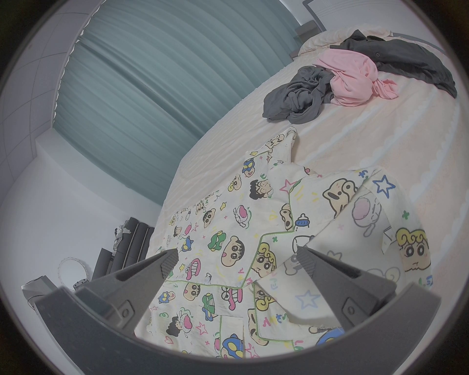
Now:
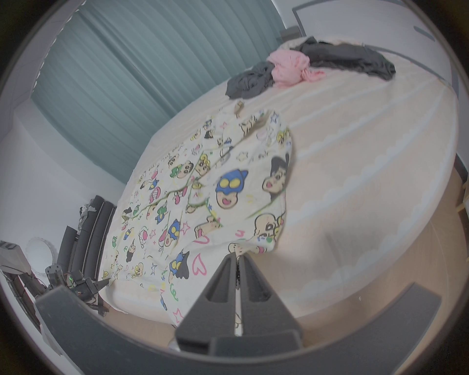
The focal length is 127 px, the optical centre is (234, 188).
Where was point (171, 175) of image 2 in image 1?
[209, 246]
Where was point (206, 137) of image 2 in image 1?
[252, 194]
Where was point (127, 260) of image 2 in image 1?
[169, 334]
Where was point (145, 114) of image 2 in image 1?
[171, 137]
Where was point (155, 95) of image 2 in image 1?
[178, 116]
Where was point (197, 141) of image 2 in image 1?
[238, 197]
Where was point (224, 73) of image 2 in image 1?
[246, 84]
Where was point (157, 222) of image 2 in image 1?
[202, 316]
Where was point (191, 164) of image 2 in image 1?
[239, 245]
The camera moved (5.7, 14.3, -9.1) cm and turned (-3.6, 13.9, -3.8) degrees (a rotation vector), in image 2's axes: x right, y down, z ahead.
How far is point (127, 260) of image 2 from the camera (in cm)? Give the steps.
In image 1: (169, 334)
Lens distortion: too large to triangulate
Estimated depth ~ 23.5 cm
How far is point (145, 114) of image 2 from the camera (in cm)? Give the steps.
In image 1: (171, 137)
Lens distortion: too large to triangulate
Estimated depth ~ 125.5 cm
